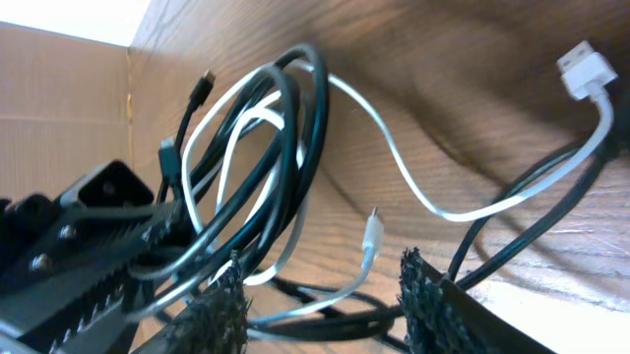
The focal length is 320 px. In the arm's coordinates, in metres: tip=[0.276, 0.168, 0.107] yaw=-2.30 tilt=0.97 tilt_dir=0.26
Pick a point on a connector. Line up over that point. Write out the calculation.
Connector: pixel (585, 67)
Spot straight below the gripper: (482, 247)
Gap right in the picture ≈ 0.045 m
Gap up in the picture ≈ 0.083 m
Picture right, in the arm's axes = (cos(yaw), sin(yaw)) = (cos(-2.30), sin(-2.30)) = (-0.666, -0.746)
Picture up, in the arm's axes = (-sin(yaw), cos(yaw)) = (0.746, -0.666)
Move = gap right · picture right + gap up · picture up = 0.045 · (-0.666, -0.746) + 0.083 · (0.746, -0.666) = (0.032, -0.089) m
Goal = tip + move = (0.276, 0.168) + (0.032, -0.089) = (0.308, 0.079) m
Length of the move = √(0.032² + (-0.089)²) = 0.095 m
Lined up before the move (within 0.02 m)? 0.095 ≥ 0.02, so no
